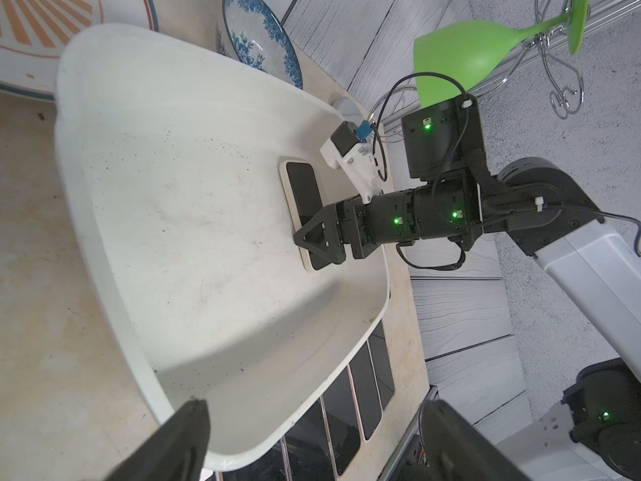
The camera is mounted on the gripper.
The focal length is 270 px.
Estimate depth: pixel (236, 286).
0.276 m.
I want the one farther from the camera, pixel (99, 359) or pixel (122, 146).
Pixel (122, 146).
Now find how far pixel (99, 359) is from pixel (598, 309).
0.415 m.
